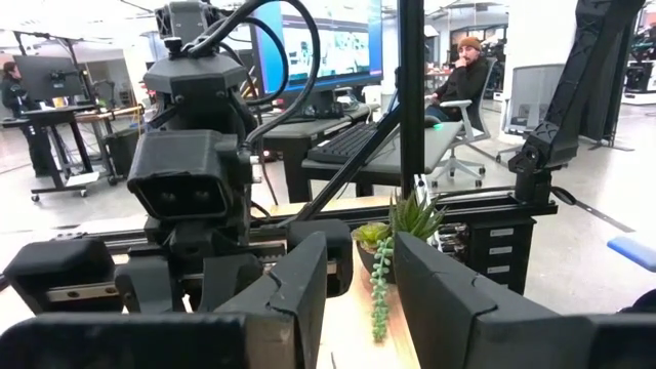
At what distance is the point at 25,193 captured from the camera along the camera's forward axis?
362.6cm

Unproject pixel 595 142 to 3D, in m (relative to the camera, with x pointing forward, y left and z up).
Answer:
(3.624, -2.915, 0.489)

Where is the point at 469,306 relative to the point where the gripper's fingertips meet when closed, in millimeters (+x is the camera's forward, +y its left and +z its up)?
(-49, -16, -3)

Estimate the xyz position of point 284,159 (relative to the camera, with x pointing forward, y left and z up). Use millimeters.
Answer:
(945, 132, 79)

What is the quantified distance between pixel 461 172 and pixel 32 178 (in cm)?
508.0

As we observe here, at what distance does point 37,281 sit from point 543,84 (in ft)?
12.26

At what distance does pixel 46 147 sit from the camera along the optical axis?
3355mm

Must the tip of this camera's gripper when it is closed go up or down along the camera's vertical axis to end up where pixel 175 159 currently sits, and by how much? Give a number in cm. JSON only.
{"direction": "up", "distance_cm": 3.4}

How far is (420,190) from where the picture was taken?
588 mm

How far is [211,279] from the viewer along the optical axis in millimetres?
181

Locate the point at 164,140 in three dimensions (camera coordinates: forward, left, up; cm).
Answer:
(18.0, 9.1, 2.5)

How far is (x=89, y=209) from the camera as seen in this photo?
10.064ft

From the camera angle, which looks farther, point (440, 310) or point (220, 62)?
point (220, 62)

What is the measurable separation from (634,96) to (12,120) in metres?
7.30

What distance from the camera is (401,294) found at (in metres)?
0.10

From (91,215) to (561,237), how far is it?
3638 mm

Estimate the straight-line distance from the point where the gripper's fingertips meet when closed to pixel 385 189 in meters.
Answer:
0.71

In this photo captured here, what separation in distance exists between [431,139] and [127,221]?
855 mm

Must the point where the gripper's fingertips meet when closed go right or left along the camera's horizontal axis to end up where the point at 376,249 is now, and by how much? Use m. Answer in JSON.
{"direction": "right", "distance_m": 0.053}

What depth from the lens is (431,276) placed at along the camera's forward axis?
0.08 meters

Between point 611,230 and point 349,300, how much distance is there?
2348 mm

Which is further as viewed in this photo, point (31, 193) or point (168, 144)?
point (31, 193)

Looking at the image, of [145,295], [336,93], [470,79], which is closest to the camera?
[145,295]

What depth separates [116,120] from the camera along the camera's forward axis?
4258mm

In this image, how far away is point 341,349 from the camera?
0.38m

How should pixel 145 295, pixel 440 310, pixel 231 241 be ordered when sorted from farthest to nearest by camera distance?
pixel 231 241
pixel 145 295
pixel 440 310

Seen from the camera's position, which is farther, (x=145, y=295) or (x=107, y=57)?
(x=107, y=57)
